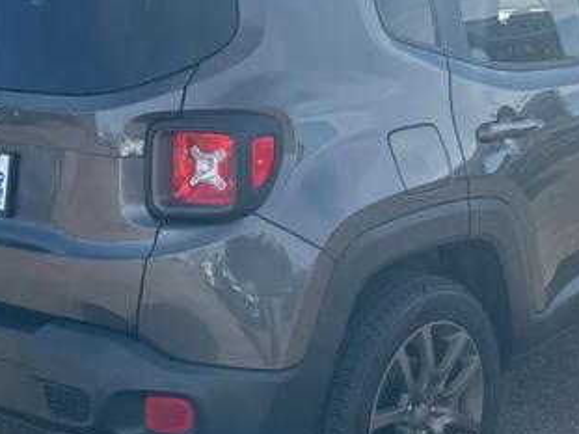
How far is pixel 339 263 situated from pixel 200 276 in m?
0.38

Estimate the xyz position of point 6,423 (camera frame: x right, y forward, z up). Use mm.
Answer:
(-990, 4133, -723)

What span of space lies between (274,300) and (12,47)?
98cm

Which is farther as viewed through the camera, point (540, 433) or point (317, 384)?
point (540, 433)

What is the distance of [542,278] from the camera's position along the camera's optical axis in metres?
3.72

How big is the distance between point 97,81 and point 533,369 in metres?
2.50

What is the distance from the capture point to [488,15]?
11.6 ft

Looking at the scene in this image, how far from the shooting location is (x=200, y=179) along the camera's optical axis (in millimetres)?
2814

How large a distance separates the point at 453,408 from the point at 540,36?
1238mm

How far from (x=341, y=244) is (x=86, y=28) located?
33.4 inches

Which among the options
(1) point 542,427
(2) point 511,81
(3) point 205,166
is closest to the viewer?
(3) point 205,166

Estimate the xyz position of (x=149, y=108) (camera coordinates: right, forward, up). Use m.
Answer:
(-0.34, 2.81, 0.26)

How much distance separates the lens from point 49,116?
2914mm

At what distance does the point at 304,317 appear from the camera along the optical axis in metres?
2.93

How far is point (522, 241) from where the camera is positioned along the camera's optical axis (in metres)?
3.57

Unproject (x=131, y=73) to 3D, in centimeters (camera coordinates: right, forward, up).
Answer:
(-39, 287, 35)

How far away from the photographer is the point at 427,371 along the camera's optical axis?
3.39m

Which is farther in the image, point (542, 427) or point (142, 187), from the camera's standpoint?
point (542, 427)

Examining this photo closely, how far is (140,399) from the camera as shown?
113 inches

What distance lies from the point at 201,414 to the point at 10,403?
54cm

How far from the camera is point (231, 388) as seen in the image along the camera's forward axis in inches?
113

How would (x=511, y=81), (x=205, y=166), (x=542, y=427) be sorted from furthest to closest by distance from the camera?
(x=542, y=427) → (x=511, y=81) → (x=205, y=166)
